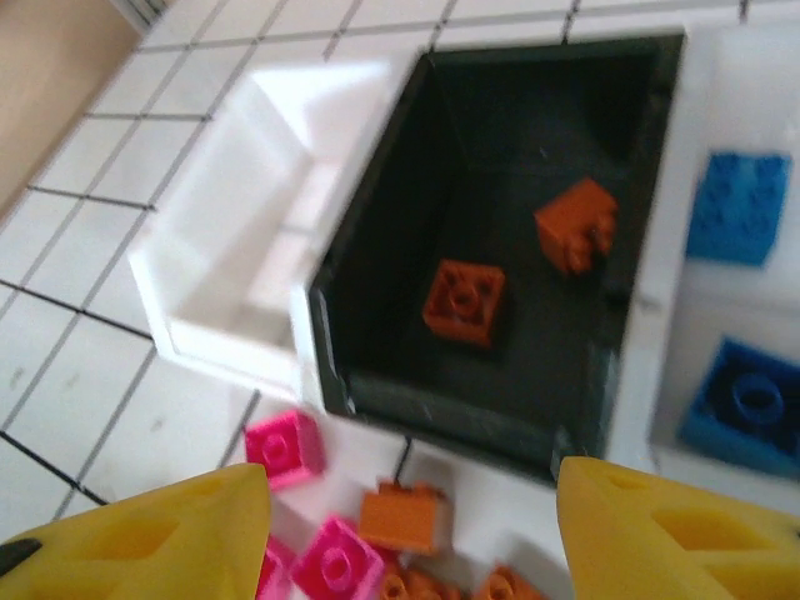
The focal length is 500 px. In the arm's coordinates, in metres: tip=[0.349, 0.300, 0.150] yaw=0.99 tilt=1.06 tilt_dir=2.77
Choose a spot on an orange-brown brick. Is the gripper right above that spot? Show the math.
Orange-brown brick: pixel (409, 519)
Going straight down, the gripper lands at: (527, 553)
Offset right in the picture ≈ -0.040 m
Offset up in the picture ≈ 0.012 m
Picture right, in the arm's axes = (cos(yaw), sin(yaw)) = (cos(0.99), sin(0.99)) = (0.549, 0.836)
Picture up, in the arm's axes = (-sin(yaw), cos(yaw)) = (-0.836, 0.549)
Move = offset right × picture right + offset up × picture up = -0.040 × (0.549, 0.836) + 0.012 × (-0.836, 0.549) = (-0.032, -0.027) m
Target = tip + move = (0.349, 0.300) + (-0.032, -0.027) = (0.317, 0.273) m
Distance to move = √((-0.032)² + (-0.027)²) = 0.042 m
Lined up (within 0.02 m)? 0.042 ≥ 0.02, so no
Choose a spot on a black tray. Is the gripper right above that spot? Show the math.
Black tray: pixel (493, 130)
Going straight down, the gripper lands at: (527, 553)
Offset right in the picture ≈ 0.018 m, ignoring height (the point only appears left of the landing spot because of the viewpoint)
Offset up in the picture ≈ 0.200 m
Picture right, in the arm's axes = (cos(yaw), sin(yaw)) = (cos(0.99), sin(0.99)) = (0.549, 0.836)
Picture up, in the arm's axes = (-sin(yaw), cos(yaw)) = (-0.836, 0.549)
Move = offset right × picture right + offset up × picture up = 0.018 × (0.549, 0.836) + 0.200 × (-0.836, 0.549) = (-0.157, 0.125) m
Target = tip + move = (0.349, 0.300) + (-0.157, 0.125) = (0.192, 0.425) m
Distance to move = √((-0.157)² + 0.125²) = 0.201 m
Lined up (within 0.02 m)? 0.201 ≥ 0.02, so no
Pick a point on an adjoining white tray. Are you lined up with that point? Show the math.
Adjoining white tray: pixel (243, 225)
Going straight down, the gripper lands at: (527, 553)
Offset right in the picture ≈ -0.145 m
Offset up in the picture ≈ 0.191 m
Picture right, in the arm's axes = (cos(yaw), sin(yaw)) = (cos(0.99), sin(0.99)) = (0.549, 0.836)
Picture up, in the arm's axes = (-sin(yaw), cos(yaw)) = (-0.836, 0.549)
Move = offset right × picture right + offset up × picture up = -0.145 × (0.549, 0.836) + 0.191 × (-0.836, 0.549) = (-0.239, -0.016) m
Target = tip + move = (0.349, 0.300) + (-0.239, -0.016) = (0.110, 0.284) m
Distance to move = √((-0.239)² + (-0.016)²) = 0.240 m
Lined up (within 0.02 m)? 0.240 ≥ 0.02, so no
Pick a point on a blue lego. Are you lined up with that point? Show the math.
Blue lego: pixel (743, 188)
Going straight down, the gripper lands at: (527, 553)
Offset right in the picture ≈ 0.118 m
Offset up in the picture ≈ 0.135 m
Picture right, in the arm's axes = (cos(yaw), sin(yaw)) = (cos(0.99), sin(0.99)) = (0.549, 0.836)
Picture up, in the arm's axes = (-sin(yaw), cos(yaw)) = (-0.836, 0.549)
Move = offset right × picture right + offset up × picture up = 0.118 × (0.549, 0.836) + 0.135 × (-0.836, 0.549) = (-0.048, 0.173) m
Target = tip + move = (0.349, 0.300) + (-0.048, 0.173) = (0.301, 0.473) m
Distance to move = √((-0.048)² + 0.173²) = 0.180 m
Lined up (within 0.02 m)? 0.180 ≥ 0.02, so no
